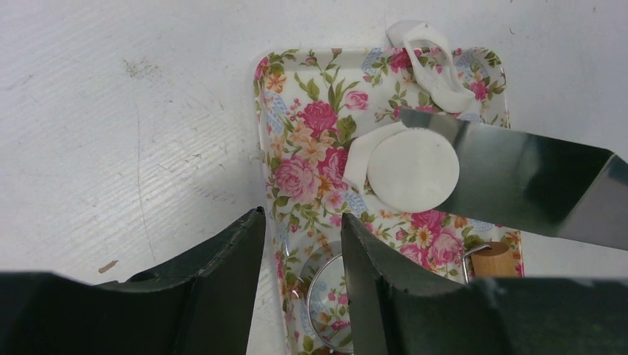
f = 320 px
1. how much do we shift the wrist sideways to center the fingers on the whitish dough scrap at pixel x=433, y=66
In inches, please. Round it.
right 4 inches
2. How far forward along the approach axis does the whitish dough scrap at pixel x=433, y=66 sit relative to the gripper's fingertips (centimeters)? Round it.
17 centimeters
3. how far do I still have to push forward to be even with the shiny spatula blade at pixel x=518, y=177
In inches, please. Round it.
2 inches
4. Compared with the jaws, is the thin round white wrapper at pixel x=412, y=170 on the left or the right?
right
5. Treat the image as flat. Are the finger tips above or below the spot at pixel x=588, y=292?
above
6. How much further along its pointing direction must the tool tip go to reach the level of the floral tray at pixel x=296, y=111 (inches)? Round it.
4 inches
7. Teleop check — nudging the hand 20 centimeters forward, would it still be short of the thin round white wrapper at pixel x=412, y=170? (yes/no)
no
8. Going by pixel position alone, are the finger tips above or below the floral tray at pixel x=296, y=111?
below
